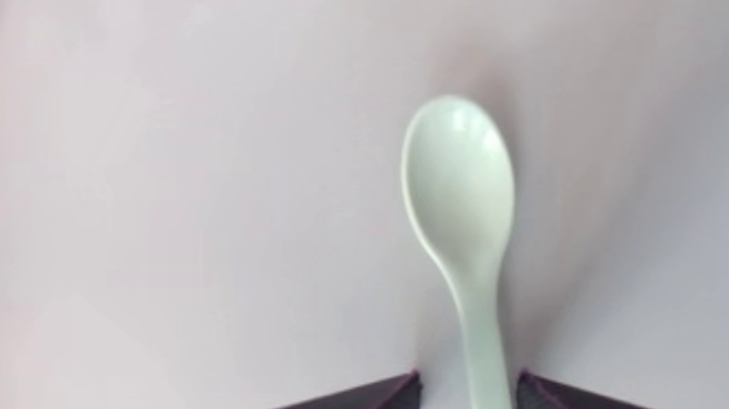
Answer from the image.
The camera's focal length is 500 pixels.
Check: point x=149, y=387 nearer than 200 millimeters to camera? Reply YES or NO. YES
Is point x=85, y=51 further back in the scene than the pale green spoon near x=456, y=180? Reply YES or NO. YES
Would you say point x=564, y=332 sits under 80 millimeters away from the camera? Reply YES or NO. NO
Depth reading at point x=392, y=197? roughly 116 millimeters
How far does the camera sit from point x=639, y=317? roughly 106 millimeters
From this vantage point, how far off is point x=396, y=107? roughly 117 millimeters
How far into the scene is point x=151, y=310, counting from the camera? roughly 122 millimeters
